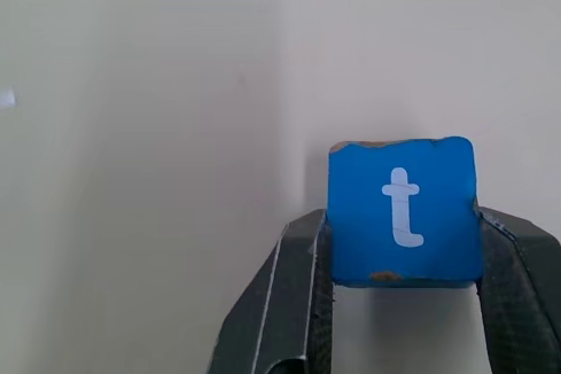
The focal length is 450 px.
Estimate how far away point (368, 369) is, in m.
0.096
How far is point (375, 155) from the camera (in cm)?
10.5
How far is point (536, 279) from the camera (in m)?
0.067
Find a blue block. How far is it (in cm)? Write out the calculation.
Pixel: (403, 217)
Edges: (399, 142), (407, 285)
Apparent span = sqrt((407 - 399)^2 + (285 - 142)^2) = 143 px
Actual span ≈ 3.3 cm
Depth = focal length * actual span / apparent span = 450 * 3.3 / 143 = 10.4 cm
